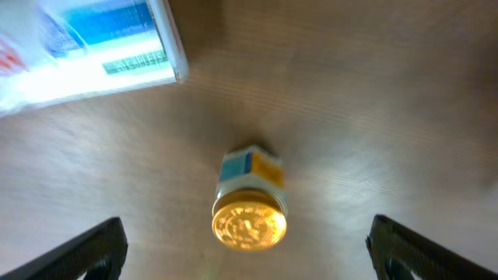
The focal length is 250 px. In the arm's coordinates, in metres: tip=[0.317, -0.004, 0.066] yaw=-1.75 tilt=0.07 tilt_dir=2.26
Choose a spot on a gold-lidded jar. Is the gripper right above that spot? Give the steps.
Gold-lidded jar: pixel (250, 207)
Where the gripper would land: (254, 132)
Gap right in the image ≈ 0.000 m
Gap up in the image ≈ -0.015 m
Image right, in the arm's axes = (cos(yaw), sin(yaw)) = (cos(-1.75), sin(-1.75)) = (-0.178, -0.984)
Image up, in the arm's axes = (-sin(yaw), cos(yaw)) = (0.984, -0.178)
Move = gap right * image right + gap up * image up = 0.000 * (-0.178, -0.984) + (-0.015) * (0.984, -0.178) = (-0.015, 0.003) m
Goal = tip + move = (0.317, -0.004) + (-0.015, 0.003) = (0.302, -0.001) m
Length of the move = sqrt((-0.015)^2 + 0.003^2) = 0.015 m
Lined up (within 0.02 m)? 0.015 < 0.02, so yes
